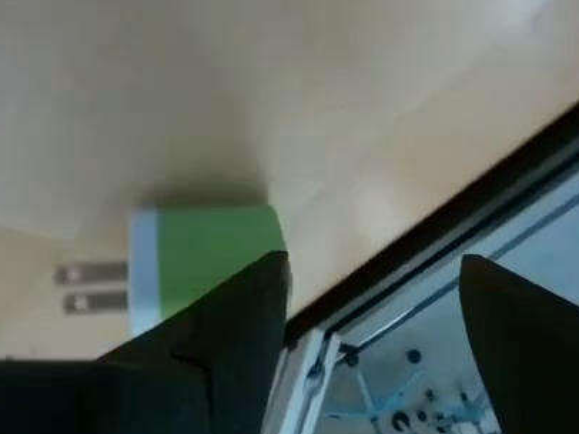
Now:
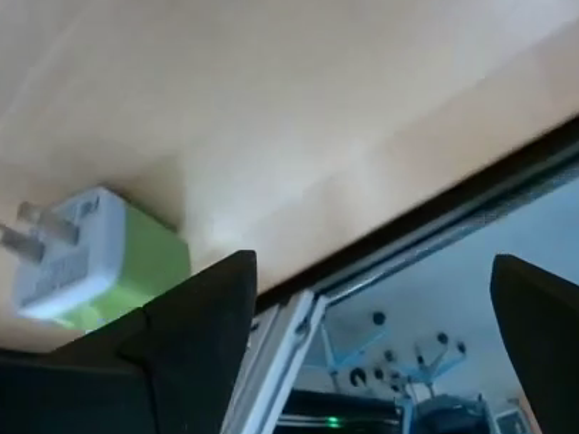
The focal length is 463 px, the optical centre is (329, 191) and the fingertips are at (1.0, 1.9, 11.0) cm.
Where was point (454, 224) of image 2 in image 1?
[466, 239]
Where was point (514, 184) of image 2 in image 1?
[524, 187]
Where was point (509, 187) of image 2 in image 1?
[519, 191]
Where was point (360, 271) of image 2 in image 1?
[371, 303]
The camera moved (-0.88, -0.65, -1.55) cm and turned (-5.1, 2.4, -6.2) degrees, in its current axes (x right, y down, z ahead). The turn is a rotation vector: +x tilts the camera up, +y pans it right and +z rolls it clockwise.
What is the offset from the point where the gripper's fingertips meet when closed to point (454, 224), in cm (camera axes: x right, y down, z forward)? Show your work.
Same point in image 1: (466, 239)
Lens distortion: small
Without the rotation = (466, 239) rotated by (5.1, -2.4, 6.2) degrees = (441, 211)
Parallax in x = 441 - 454 = -13 px
Pixels from centre = 441 - 329 = 112 px
Depth = (focal length * move right - pixels from centre * move ahead) / parallax = (463 * (-0.88) - 112 * (-1.55)) / (-13) = (-407.44 - (-173.6)) / (-13) = -233.84 / (-13) = 18.0 cm
Right of the camera = (x - centre x) * depth / focal length = (454 - 329) * 18.0 / 463 = 4.9 cm
Down from the camera = (y - centre y) * depth / focal length = (224 - 191) * 18.0 / 463 = 1.3 cm
Offset = (right, down, depth) - fingertips = (4.9, 1.3, 18.0) - (1.0, 1.9, 11.0) = (3.9, -0.6, 7.0) cm
Would the fingertips close on that exact spot? no
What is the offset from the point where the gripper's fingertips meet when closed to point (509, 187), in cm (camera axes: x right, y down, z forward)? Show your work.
Same point in image 1: (519, 191)
Lens distortion: small
Without the rotation = (519, 191) rotated by (5.1, -2.4, 6.2) degrees = (498, 169)
Parallax in y = 169 - 187 = -18 px
Pixels from centre = 169 - 191 = -22 px
Depth = (focal length * move down - pixels from centre * move ahead) / parallax = (463 * (-0.65) - (-22) * (-1.55)) / (-18) = (-300.95 - 34.1) / (-18) = -335.05 / (-18) = 18.6 cm
Right of the camera = (x - centre x) * depth / focal length = (509 - 329) * 18.6 / 463 = 7.2 cm
Down from the camera = (y - centre y) * depth / focal length = (187 - 191) * 18.6 / 463 = -0.2 cm
Offset = (right, down, depth) - fingertips = (7.2, -0.2, 18.6) - (1.0, 1.9, 11.0) = (6.2, -2.1, 7.6) cm
Would the fingertips close on that exact spot? no
